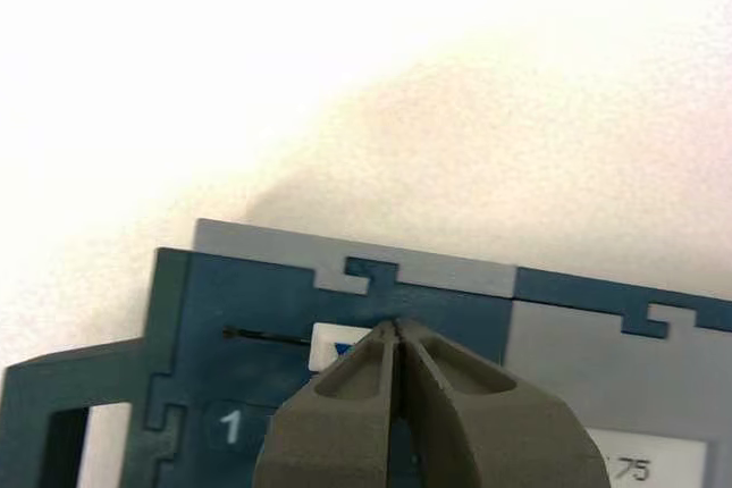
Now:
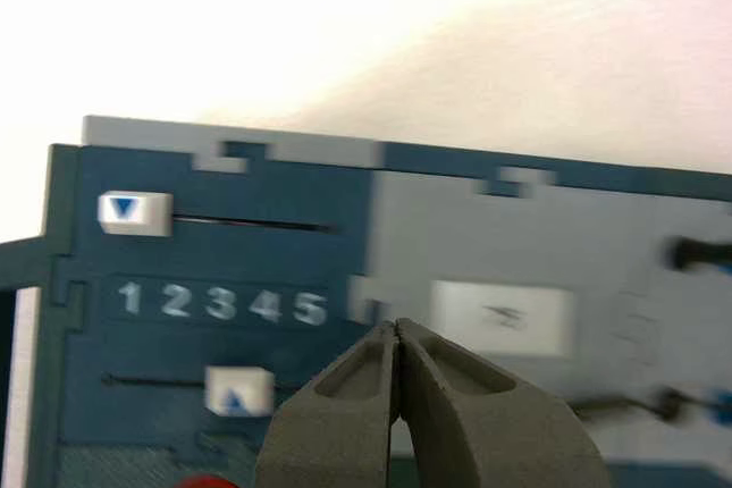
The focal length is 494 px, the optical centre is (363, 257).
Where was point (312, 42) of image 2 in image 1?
[410, 116]
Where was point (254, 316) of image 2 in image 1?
hidden
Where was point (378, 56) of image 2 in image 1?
[478, 135]
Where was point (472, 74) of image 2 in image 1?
[575, 161]
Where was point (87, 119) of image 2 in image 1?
[199, 223]
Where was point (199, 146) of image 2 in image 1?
[321, 262]
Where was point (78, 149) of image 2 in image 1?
[188, 255]
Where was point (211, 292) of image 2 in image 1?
hidden
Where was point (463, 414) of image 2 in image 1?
on the gripper
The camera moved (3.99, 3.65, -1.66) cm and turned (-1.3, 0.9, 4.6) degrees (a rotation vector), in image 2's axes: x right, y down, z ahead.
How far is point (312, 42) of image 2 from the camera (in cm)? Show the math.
Same point in image 1: (410, 116)
Lens distortion: small
Without the rotation = (410, 116) rotated by (1.3, -0.9, -4.6) degrees = (391, 101)
Parallax in x = 391 - 312 = 79 px
Pixels from centre = 391 - 363 = 28 px
Depth = (focal length * move right - pixels from centre * move ahead) / parallax = (494 * 3.99 - 28 * (-1.66)) / 79 = (1971.06 - (-46.48)) / 79 = 2017.54 / 79 = 25.5 cm
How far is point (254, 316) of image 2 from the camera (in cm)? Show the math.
Same point in image 1: hidden, so can't triangulate
Depth: about 16.5 cm
